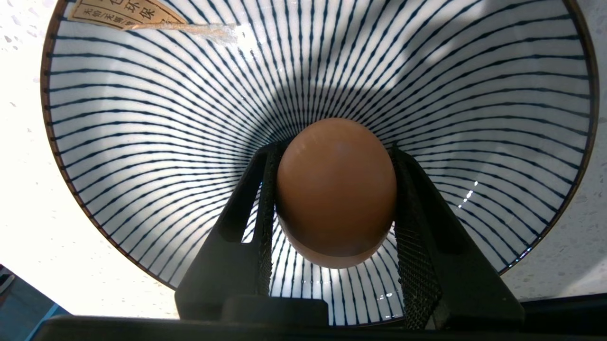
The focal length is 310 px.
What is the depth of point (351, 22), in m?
0.100
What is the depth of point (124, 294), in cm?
21.8
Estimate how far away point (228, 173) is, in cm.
14.2
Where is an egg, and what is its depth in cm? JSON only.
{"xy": [336, 189], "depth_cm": 9.8}
